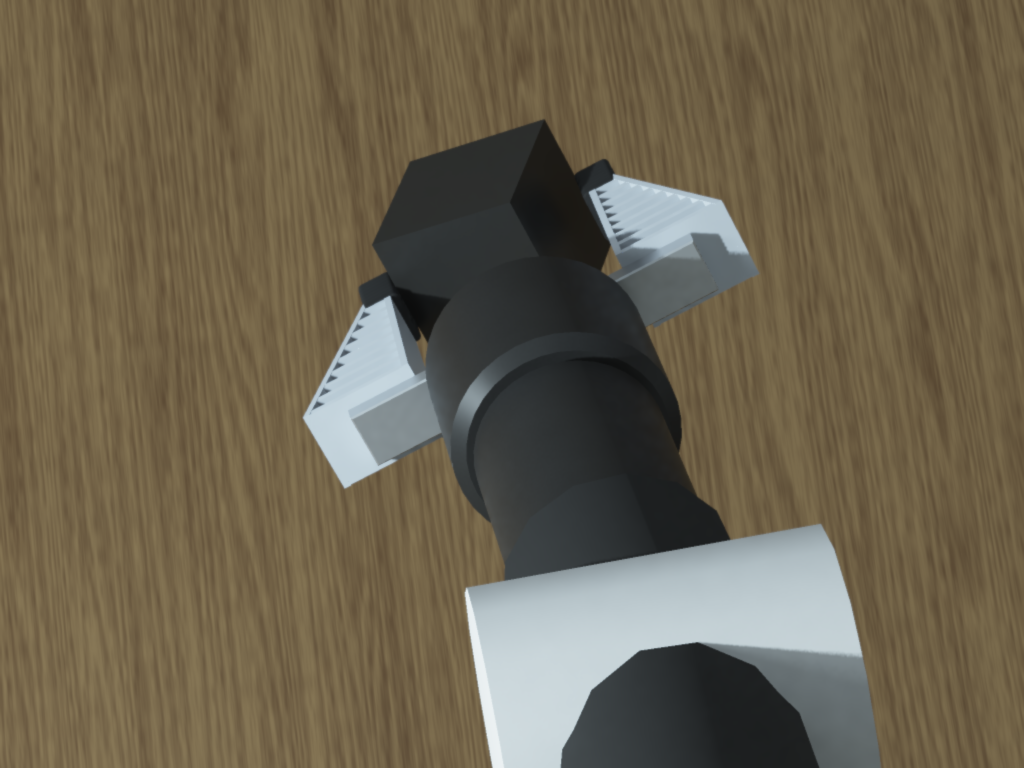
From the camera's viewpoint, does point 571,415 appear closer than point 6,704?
Yes

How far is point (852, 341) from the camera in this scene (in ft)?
7.581

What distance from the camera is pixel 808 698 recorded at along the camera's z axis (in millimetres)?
940

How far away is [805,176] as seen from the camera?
7.699 ft

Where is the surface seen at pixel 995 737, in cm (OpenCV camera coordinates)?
(26.0, 19.0, 222.8)

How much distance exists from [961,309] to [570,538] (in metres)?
1.332

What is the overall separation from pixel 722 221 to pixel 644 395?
0.086 metres

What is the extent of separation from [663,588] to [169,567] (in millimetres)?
1333

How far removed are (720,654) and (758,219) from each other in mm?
1408

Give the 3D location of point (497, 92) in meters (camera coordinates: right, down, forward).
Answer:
(-0.008, -0.167, 2.368)

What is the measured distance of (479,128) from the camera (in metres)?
2.360

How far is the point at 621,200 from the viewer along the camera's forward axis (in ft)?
3.935

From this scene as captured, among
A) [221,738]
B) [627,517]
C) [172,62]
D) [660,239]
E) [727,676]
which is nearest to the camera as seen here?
[727,676]

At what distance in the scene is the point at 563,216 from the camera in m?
1.227

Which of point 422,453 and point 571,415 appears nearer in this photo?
point 571,415

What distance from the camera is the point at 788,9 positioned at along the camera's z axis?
2.384 m

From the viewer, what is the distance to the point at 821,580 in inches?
37.50
